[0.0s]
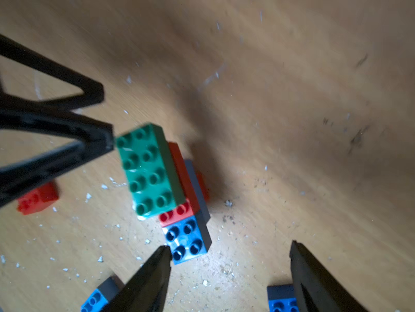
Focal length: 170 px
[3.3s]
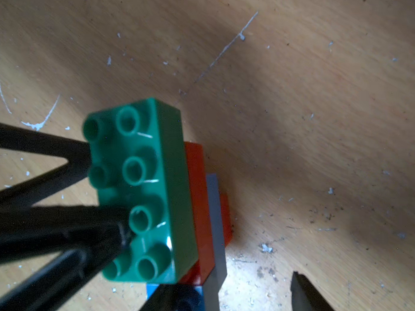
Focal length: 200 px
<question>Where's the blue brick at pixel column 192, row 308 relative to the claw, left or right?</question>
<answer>left</answer>
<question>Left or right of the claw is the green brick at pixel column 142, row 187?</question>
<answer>left</answer>
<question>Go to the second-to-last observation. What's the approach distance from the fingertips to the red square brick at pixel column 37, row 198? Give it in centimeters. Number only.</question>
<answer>10.7</answer>
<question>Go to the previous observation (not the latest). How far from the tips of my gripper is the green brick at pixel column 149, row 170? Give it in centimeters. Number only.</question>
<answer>7.7</answer>
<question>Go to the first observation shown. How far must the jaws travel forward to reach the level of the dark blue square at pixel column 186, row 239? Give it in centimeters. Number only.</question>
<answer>3.9</answer>
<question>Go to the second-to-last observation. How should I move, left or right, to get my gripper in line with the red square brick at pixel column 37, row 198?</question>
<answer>left</answer>
